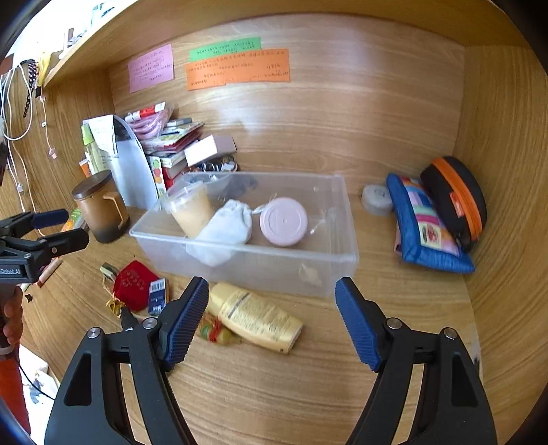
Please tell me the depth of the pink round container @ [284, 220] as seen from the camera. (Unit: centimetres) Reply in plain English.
I'd say 26.2 centimetres.
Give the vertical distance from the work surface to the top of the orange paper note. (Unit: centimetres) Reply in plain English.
It reaches 26.2 centimetres.
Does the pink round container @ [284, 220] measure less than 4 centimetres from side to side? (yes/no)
No
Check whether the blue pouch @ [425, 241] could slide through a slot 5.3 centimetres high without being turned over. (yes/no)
No
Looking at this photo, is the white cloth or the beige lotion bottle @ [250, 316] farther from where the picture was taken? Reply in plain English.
Farther: the white cloth
